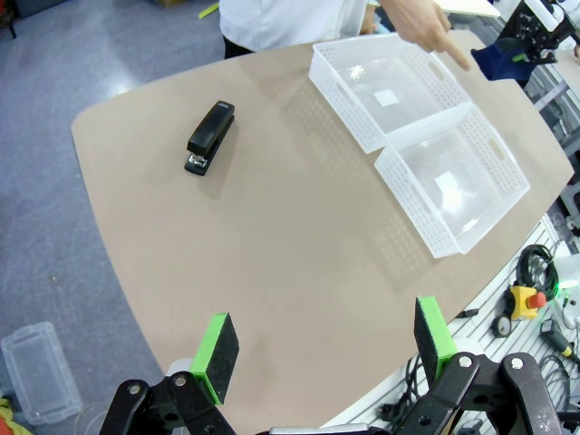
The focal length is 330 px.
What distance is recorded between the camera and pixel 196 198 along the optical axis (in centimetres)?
45.5

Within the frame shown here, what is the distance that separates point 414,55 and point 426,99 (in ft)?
0.354

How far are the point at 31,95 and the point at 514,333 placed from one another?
95.12 inches

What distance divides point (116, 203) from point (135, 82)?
1479 millimetres

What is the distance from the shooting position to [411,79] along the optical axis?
0.667 metres

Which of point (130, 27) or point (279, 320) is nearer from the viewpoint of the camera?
point (279, 320)

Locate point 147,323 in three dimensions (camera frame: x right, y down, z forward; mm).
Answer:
(-184, 129, 380)

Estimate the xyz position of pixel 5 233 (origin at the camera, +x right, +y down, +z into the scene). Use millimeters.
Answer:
(-1326, 50, 1115)

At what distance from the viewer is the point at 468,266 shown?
0.530 metres

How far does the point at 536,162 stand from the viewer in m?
0.710

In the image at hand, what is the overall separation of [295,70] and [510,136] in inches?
23.06

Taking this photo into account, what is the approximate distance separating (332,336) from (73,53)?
7.064ft

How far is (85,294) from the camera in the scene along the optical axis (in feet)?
3.759

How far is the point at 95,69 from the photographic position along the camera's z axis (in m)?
1.525

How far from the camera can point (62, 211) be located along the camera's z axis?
1.231 meters

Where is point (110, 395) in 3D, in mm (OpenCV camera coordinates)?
(-710, 679, 1029)

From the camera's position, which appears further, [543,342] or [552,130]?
[552,130]

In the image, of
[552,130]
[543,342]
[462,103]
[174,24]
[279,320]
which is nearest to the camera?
[279,320]

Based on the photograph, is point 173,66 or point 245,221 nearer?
point 245,221

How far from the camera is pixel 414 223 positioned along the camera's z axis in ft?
1.719

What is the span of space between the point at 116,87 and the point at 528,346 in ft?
6.847

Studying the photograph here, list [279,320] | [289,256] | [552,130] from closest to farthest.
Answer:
[279,320]
[289,256]
[552,130]

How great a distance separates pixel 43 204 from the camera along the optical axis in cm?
121.5
